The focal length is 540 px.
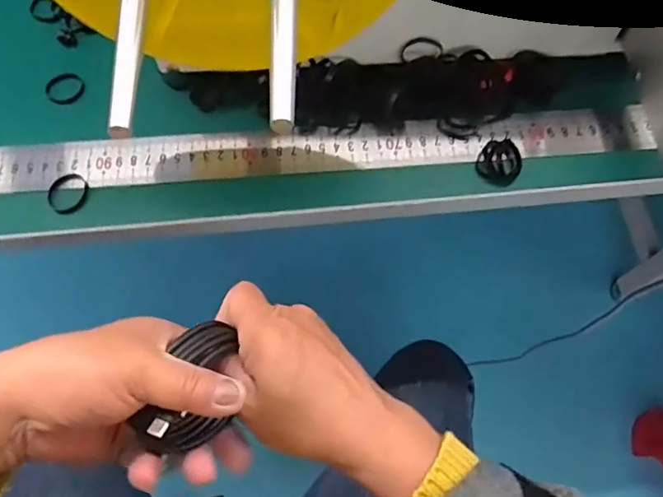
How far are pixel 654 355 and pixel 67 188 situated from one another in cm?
114.9

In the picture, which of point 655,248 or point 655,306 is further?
point 655,306

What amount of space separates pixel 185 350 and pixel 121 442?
0.183ft

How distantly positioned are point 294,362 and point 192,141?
0.626ft

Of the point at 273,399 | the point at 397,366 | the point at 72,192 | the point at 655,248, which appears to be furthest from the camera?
the point at 655,248

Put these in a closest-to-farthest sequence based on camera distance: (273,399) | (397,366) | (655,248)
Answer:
(273,399)
(397,366)
(655,248)

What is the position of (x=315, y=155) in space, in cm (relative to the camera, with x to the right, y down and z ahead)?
(-1.1, -6.4, 37.3)

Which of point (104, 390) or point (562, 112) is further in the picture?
point (562, 112)

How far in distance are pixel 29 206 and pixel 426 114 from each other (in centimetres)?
28.0

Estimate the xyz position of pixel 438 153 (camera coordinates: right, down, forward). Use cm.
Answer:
(7.3, -6.5, 37.6)

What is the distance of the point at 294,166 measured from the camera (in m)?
0.373

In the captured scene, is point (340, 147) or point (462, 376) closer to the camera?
point (340, 147)

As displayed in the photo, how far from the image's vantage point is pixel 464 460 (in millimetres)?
266

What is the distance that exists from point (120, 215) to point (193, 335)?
13.9 cm

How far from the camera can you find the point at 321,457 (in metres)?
0.254

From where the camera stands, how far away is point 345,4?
0.283 metres

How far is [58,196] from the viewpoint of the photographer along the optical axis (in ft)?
1.147

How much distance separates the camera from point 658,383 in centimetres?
109.2

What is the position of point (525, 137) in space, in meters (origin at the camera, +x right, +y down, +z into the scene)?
(0.135, -0.077, 0.384)

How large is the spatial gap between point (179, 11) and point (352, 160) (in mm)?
147

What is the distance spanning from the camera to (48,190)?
353 millimetres

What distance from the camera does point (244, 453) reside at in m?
0.276

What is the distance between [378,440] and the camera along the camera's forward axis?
260 millimetres
